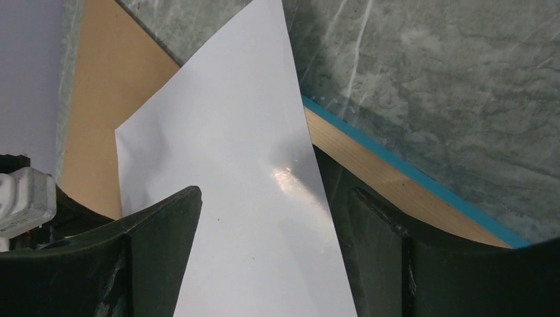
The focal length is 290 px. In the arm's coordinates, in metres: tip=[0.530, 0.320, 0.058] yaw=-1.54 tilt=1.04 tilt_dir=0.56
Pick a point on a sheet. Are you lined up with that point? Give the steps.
Sheet: pixel (214, 135)
Where the gripper would land if lowered straight down: (299, 188)
Error right in the picture ≈ -0.076 m
Error up in the picture ≈ 0.033 m
Picture right, in the arm's axes = (cos(yaw), sin(yaw)) = (cos(-1.54), sin(-1.54)) = (0.031, -1.000)
Picture up, in the arm's axes = (-sin(yaw), cos(yaw)) = (1.000, 0.031)
Move = error right · picture right + error up · picture up = -0.076 · (0.031, -1.000) + 0.033 · (1.000, 0.031) = (0.031, 0.077) m
New position = tip + move = (0.530, 0.320) + (0.031, 0.077) = (0.561, 0.397) m
Length of the move = √(0.031² + 0.077²) = 0.083 m
Lined up (within 0.02 m)? 0.083 ≥ 0.02, so no
